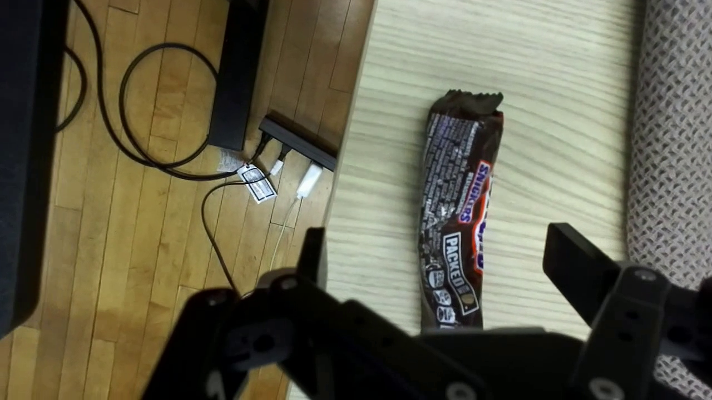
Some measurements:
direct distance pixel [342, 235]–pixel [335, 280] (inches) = 0.9
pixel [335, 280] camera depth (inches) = 7.9
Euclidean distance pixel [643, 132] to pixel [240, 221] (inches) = 34.0
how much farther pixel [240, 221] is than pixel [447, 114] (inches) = 30.4
